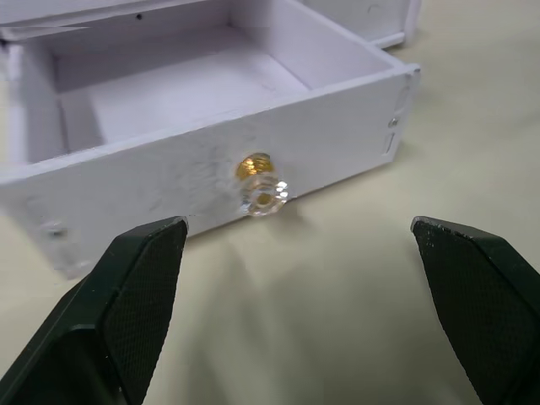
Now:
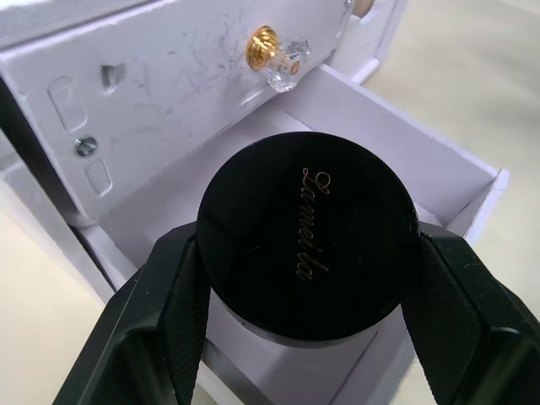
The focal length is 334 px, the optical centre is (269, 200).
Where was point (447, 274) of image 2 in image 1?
on the gripper
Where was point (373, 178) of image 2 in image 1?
out of view
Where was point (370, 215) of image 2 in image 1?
out of view
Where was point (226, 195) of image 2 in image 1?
out of view
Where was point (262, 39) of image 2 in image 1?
moved
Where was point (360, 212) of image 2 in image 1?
out of view
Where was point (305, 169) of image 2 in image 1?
out of view
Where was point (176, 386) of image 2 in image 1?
on the gripper
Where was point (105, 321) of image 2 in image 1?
on the gripper
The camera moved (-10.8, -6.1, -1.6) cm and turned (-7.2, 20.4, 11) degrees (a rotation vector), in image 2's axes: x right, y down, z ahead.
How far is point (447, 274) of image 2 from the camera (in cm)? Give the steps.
In image 1: it moves with the camera, so can't triangulate
Depth ≈ 6.4 cm
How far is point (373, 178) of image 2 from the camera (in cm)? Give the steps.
In image 1: out of view, so can't triangulate
Depth ≈ 8.0 cm
